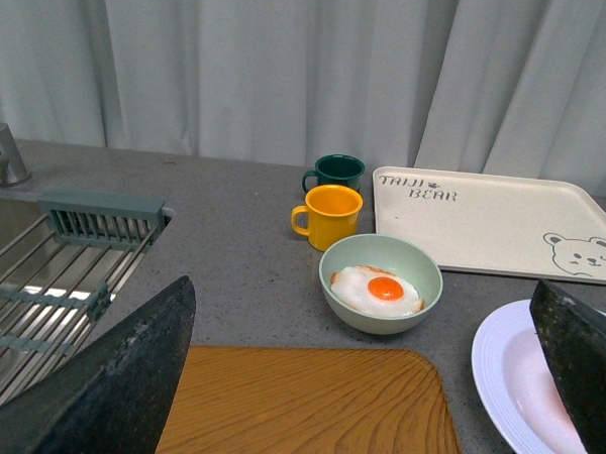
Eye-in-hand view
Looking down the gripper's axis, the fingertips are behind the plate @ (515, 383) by 6.8 in.
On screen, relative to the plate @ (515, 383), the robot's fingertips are higher.
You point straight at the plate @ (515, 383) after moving 6.9 in to the right and 10.4 in down.
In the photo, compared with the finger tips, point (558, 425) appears lower.
